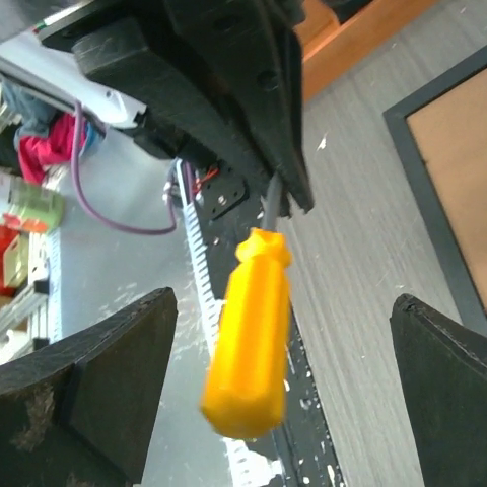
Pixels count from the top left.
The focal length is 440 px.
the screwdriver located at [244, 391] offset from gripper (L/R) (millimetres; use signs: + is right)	-7
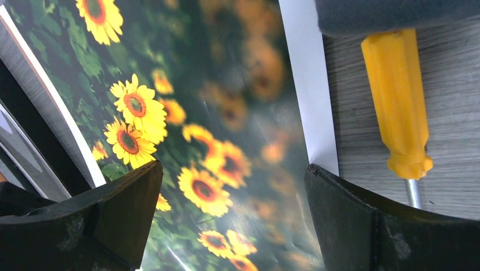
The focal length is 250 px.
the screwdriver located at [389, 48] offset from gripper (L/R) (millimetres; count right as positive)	58
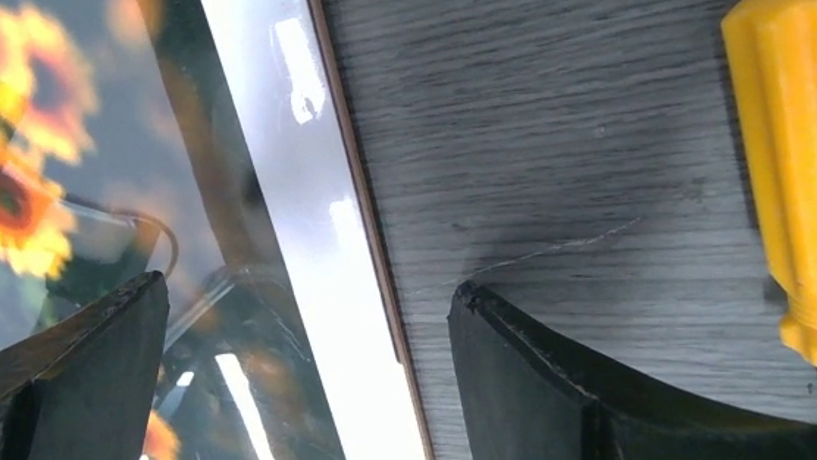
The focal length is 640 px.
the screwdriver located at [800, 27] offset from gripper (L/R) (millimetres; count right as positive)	69
